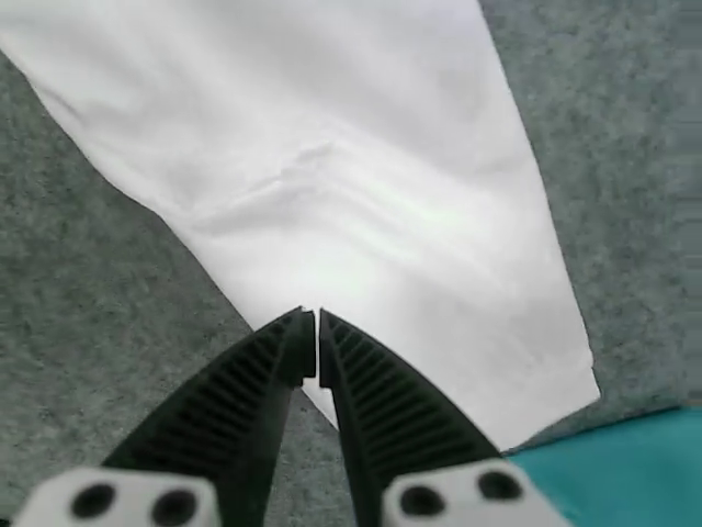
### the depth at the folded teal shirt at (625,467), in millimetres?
236mm from the camera.

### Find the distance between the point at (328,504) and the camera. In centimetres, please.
Around 25.2cm.

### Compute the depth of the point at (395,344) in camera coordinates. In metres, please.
About 0.215m from the camera.

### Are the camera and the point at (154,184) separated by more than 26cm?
Nope.

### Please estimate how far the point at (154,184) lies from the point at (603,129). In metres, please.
0.167m or so.

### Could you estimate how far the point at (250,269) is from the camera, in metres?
It's about 0.199m away.

